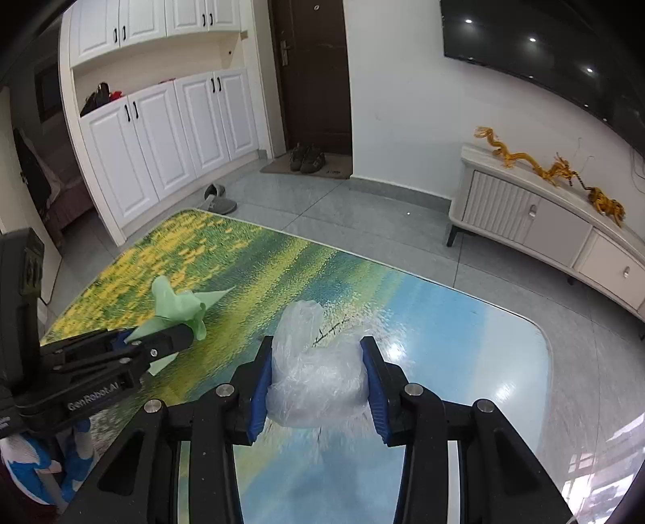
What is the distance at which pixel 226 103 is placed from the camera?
1525 millimetres

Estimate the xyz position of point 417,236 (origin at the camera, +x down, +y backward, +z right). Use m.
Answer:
(-0.198, -1.034, 0.442)

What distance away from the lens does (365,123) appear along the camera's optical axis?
1094 mm

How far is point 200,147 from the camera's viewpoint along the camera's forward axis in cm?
153.7

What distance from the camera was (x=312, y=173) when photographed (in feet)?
5.399

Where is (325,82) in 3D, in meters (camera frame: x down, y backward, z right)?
(-1.576, -1.502, 0.061)

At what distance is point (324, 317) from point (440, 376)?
0.106 metres

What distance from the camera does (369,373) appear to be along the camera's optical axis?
0.095 metres

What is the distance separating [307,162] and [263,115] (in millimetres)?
719

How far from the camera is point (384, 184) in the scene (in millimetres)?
1268

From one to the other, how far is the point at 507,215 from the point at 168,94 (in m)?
2.050

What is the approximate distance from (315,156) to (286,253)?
1617mm

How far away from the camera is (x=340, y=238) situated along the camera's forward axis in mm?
1070

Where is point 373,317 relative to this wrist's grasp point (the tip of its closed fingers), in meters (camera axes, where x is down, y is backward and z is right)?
(-0.006, -0.072, 0.045)

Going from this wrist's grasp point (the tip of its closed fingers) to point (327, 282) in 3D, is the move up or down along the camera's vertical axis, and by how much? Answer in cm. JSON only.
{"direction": "up", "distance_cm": 3.5}

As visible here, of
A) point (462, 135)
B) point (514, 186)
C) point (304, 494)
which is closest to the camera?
point (304, 494)

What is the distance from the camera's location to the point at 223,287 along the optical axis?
0.796ft

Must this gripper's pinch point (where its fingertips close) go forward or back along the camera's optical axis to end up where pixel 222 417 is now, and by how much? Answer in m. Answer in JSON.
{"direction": "back", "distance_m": 0.067}

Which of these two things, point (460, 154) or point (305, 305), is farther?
point (460, 154)

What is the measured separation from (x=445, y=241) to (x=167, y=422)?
1143 millimetres

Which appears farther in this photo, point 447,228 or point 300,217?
point 300,217

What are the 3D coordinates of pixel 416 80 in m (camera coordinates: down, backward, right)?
(-0.914, -0.785, 0.446)

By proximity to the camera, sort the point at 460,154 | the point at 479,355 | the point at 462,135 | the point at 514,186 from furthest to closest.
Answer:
the point at 460,154, the point at 462,135, the point at 514,186, the point at 479,355

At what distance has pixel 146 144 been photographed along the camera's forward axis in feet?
3.789

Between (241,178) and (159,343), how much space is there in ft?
6.229

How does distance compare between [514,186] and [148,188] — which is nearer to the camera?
[514,186]

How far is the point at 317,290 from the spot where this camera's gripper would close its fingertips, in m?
0.102
